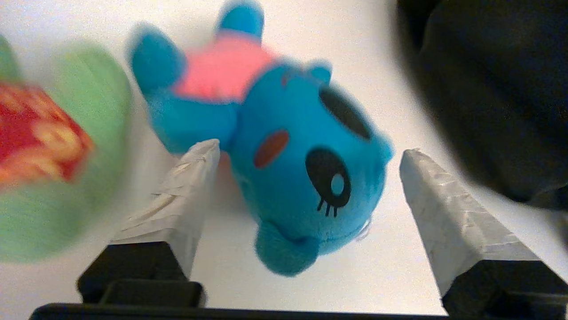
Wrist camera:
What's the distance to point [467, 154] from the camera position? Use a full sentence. Point [467, 154] lies at roughly 30.1 centimeters from the camera.
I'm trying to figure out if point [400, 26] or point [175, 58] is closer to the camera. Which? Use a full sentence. For point [400, 26] versus point [175, 58], closer to the camera is point [175, 58].
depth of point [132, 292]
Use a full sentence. Point [132, 292] is at a depth of 6.4 centimeters.
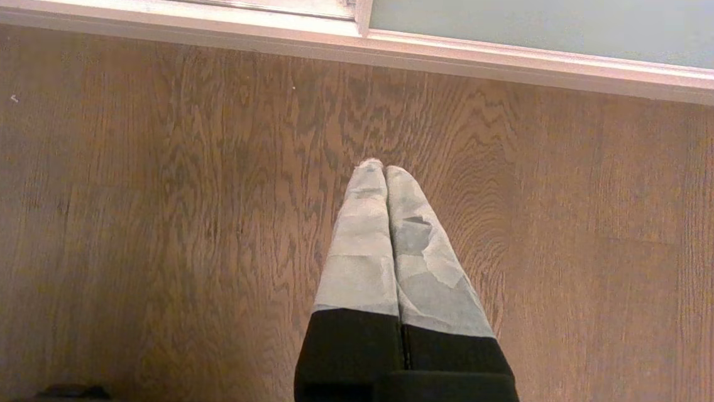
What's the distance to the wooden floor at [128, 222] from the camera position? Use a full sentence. The wooden floor at [128, 222] lies at roughly 59.7 centimeters from the camera.
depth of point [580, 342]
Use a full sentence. Point [580, 342] is at a depth of 64.7 centimeters.
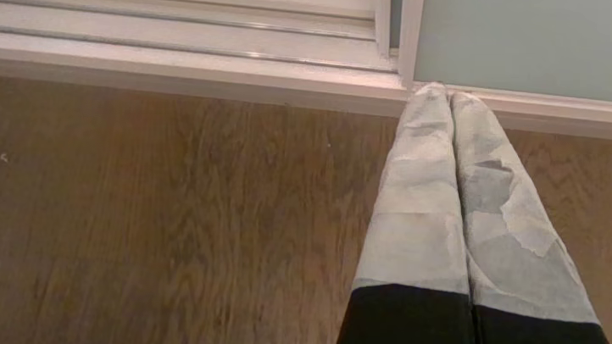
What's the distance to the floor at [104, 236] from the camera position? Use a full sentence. The floor at [104, 236] lies at roughly 73.9 centimeters from the camera.
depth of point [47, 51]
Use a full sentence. Point [47, 51] is at a depth of 73.3 centimeters.
